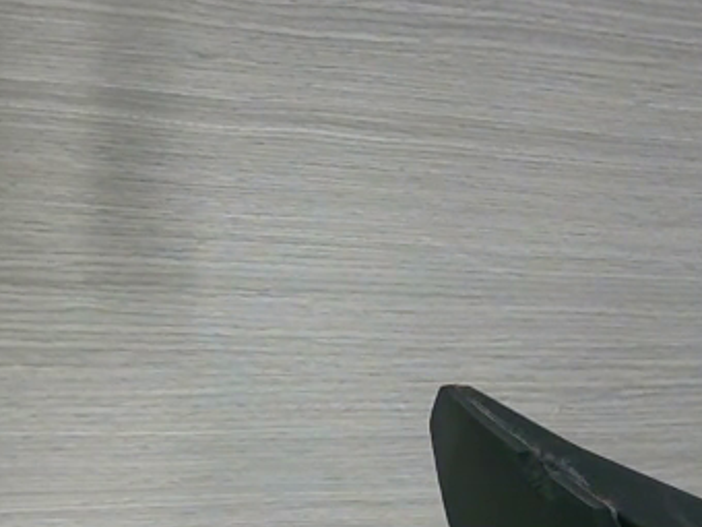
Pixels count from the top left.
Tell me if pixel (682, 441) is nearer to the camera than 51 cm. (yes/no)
yes

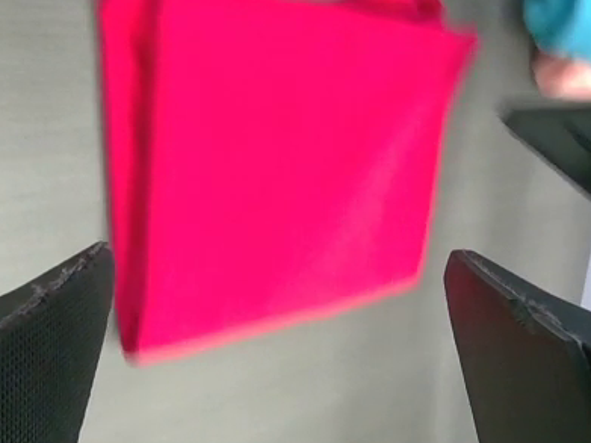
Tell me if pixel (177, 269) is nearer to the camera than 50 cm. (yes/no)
yes

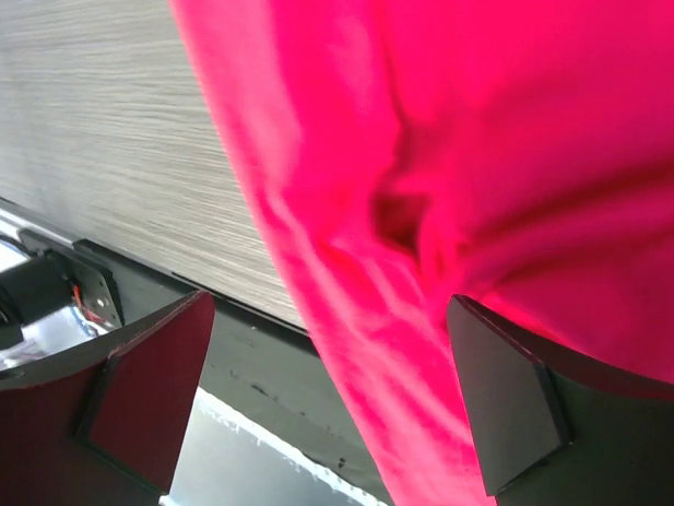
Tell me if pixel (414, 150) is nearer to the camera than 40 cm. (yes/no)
yes

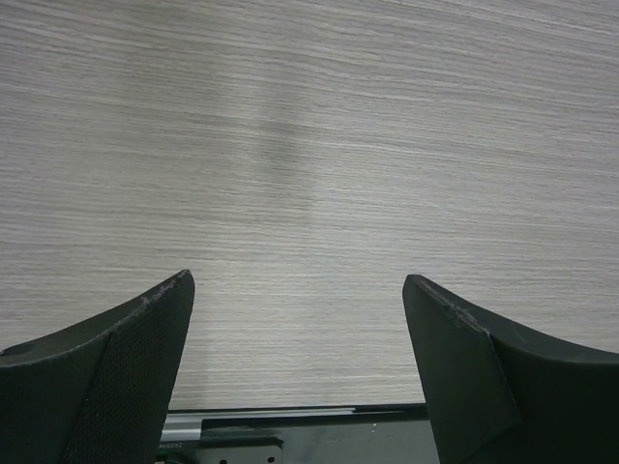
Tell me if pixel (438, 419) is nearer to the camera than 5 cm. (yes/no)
no

